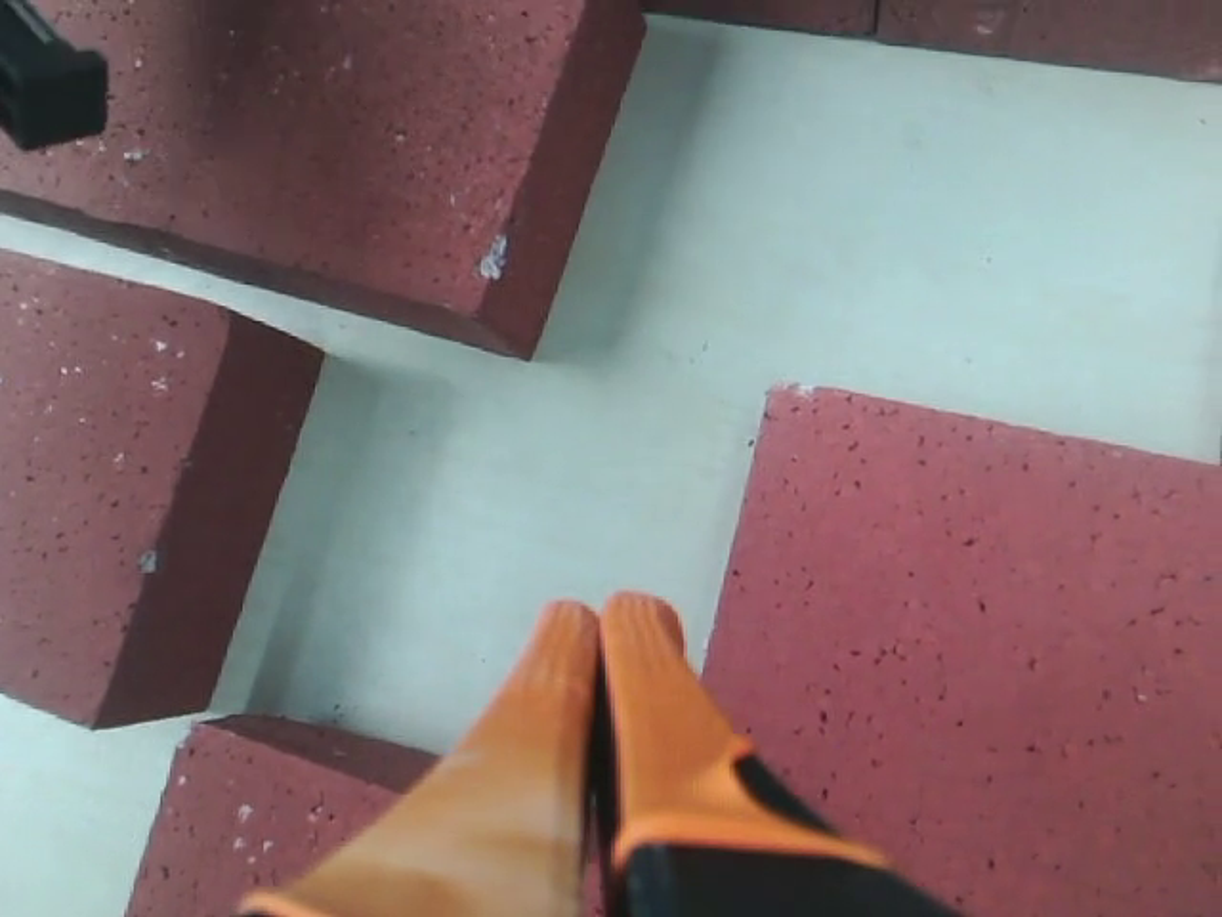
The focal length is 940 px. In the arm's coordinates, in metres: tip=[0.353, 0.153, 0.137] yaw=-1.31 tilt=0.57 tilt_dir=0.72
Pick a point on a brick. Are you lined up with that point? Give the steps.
Brick: pixel (155, 409)
Spot straight below the gripper: (719, 620)
Offset right in the image ≈ -0.161 m
Offset up in the image ≈ 0.053 m
Image right, in the arm's axes = (cos(yaw), sin(yaw)) = (cos(-1.31), sin(-1.31)) = (0.258, -0.966)
Image up, in the arm's axes = (-sin(yaw), cos(yaw)) = (0.966, 0.258)
Move = offset right × image right + offset up × image up = -0.161 × (0.258, -0.966) + 0.053 × (0.966, 0.258) = (0.010, 0.169) m
Target = tip + move = (0.353, 0.153) + (0.010, 0.169) = (0.363, 0.322) m
Length of the move = √(0.010² + 0.169²) = 0.169 m
Lined up (within 0.02 m)? 0.169 ≥ 0.02, so no
